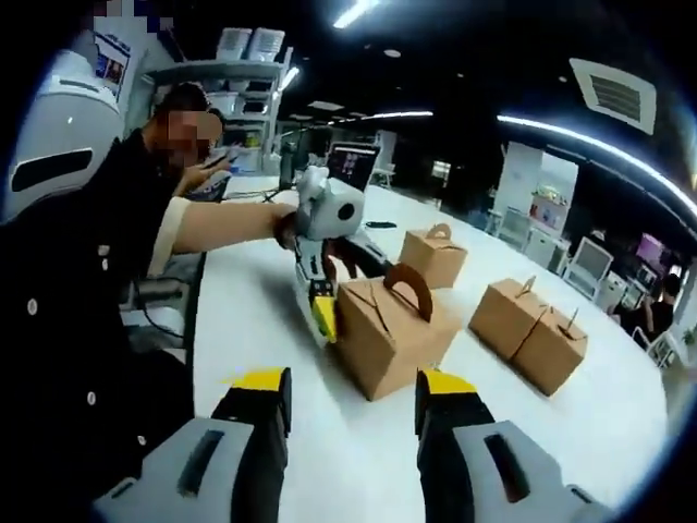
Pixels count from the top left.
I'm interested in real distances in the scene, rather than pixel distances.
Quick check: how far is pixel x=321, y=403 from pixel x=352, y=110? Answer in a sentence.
Pixel x=321, y=403 and pixel x=352, y=110 sit about 595.7 centimetres from each other.
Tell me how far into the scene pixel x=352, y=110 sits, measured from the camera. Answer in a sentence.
The depth at pixel x=352, y=110 is 474.5 centimetres.
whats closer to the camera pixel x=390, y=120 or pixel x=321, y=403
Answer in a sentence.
Of pixel x=390, y=120 and pixel x=321, y=403, nearest the camera position is pixel x=321, y=403.
